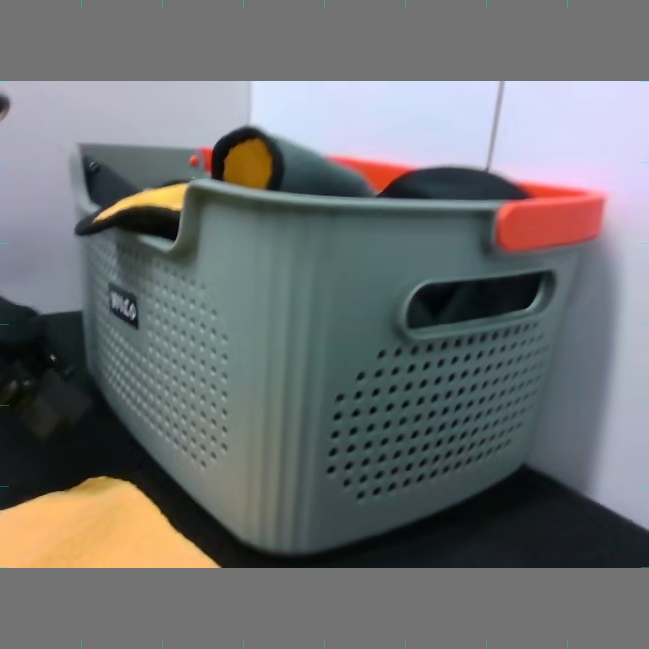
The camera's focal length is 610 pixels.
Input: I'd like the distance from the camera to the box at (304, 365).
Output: I'd estimate 28.2 centimeters.
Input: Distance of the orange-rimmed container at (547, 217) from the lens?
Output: Close to 31.3 centimeters.
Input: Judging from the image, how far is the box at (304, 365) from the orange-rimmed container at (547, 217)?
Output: Around 14.5 centimeters, point to point.
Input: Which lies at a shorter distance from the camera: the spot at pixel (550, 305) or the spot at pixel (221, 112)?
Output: The spot at pixel (550, 305) is closer.
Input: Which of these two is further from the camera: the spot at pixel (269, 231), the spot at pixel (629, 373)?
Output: The spot at pixel (629, 373) is further.
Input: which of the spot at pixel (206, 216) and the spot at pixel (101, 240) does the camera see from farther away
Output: The spot at pixel (101, 240), I'd say.
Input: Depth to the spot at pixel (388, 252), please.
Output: It's roughly 27.4 centimeters from the lens.
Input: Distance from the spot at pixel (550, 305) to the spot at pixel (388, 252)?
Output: Looks like 14.5 centimeters.
